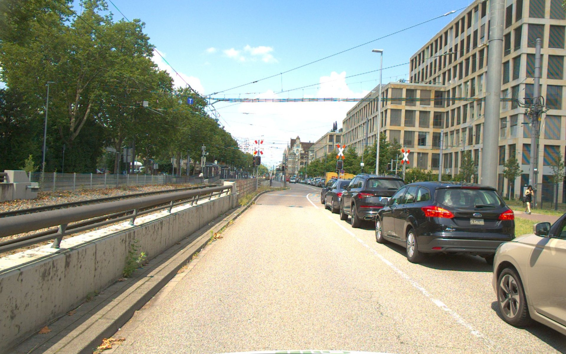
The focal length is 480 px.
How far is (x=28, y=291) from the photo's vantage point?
3.76 metres

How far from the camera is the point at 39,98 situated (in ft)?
141

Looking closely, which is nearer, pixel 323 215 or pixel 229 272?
pixel 229 272

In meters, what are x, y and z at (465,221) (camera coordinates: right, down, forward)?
(3.07, 0.78, 8.21)

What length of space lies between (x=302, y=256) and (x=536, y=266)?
4.89 metres

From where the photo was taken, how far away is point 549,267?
14.9 ft

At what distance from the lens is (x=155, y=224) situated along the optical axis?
769 cm

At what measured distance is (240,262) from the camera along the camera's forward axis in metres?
8.29

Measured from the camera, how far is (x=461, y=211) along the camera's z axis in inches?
323

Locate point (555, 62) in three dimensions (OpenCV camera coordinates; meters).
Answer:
(34.98, -13.83, 62.15)

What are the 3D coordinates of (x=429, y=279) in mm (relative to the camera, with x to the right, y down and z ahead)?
(2164, 1523, 7233)

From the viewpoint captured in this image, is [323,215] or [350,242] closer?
[350,242]

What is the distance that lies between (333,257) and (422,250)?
165cm

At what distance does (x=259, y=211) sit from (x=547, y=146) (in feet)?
180

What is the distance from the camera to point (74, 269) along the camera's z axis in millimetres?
4649

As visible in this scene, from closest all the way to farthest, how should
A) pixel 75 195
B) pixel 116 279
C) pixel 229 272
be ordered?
pixel 116 279
pixel 229 272
pixel 75 195

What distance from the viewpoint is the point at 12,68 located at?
42156mm

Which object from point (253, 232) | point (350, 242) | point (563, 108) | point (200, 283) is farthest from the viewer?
point (563, 108)

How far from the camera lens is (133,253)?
648cm

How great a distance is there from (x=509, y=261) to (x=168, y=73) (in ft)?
214

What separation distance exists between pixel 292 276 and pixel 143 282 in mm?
2220

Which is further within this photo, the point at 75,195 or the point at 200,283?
the point at 75,195

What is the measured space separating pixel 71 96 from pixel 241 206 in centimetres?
3759
